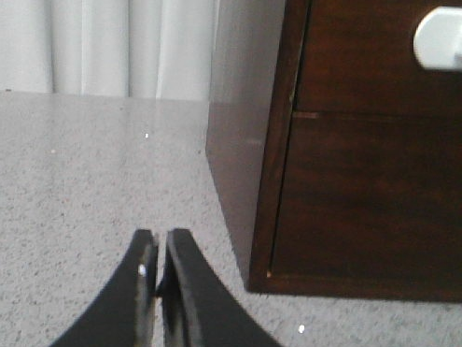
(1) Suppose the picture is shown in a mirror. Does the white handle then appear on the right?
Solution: no
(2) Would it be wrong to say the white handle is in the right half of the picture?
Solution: no
